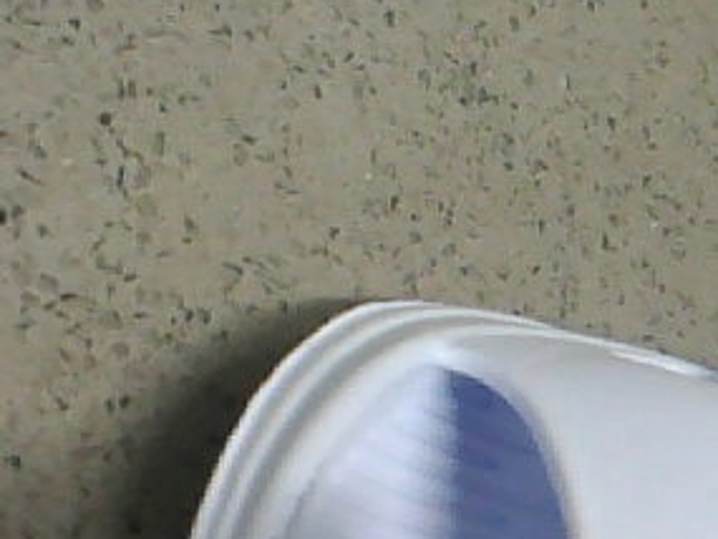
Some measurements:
> Which one is closer to the lens, pixel 348,61 or pixel 104,353, in this image? Answer in JSON.
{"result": "pixel 104,353"}
> How far would I have to move to get from pixel 31,245 to pixel 187,23 in a straight line? I need it in centimeters. Round it. Answer in JSON.
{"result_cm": 5}
> Along the viewing direction, how far away is pixel 114,537? I need it in centimeters. Round it. Answer in JSON.
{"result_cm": 16}
> I'm trying to figure out if pixel 11,346 or pixel 187,23 is closer to the camera. Which? Answer in JSON.
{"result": "pixel 11,346"}
> depth from camera for pixel 31,245
I need it in centimeters. Round it. Answer in JSON.
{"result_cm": 17}
> How far from the camera would you say pixel 495,396 is? I need it in centimeters. Round it. Answer in JSON.
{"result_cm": 17}
> Give an estimate of the distance between pixel 348,61 and pixel 11,346. I need it in centimeters. Round it. Answer in JSON.
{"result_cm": 8}
> what is distance between pixel 495,396 and pixel 104,353
I need it in centimeters. Round it. Answer in JSON.
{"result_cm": 5}
